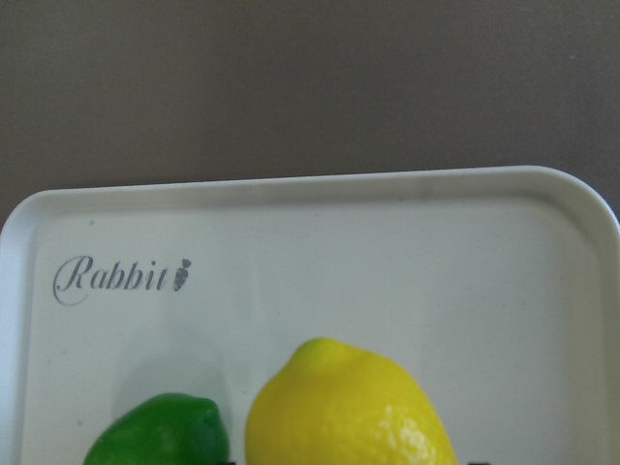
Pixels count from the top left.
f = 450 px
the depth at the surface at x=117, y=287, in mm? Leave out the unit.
239
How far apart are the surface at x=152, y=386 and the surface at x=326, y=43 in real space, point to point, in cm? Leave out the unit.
19.3
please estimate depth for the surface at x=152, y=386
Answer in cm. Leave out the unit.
22.7
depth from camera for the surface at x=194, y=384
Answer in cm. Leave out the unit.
22.1
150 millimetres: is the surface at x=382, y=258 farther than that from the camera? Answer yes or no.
Yes.
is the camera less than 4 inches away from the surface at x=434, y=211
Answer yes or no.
No.
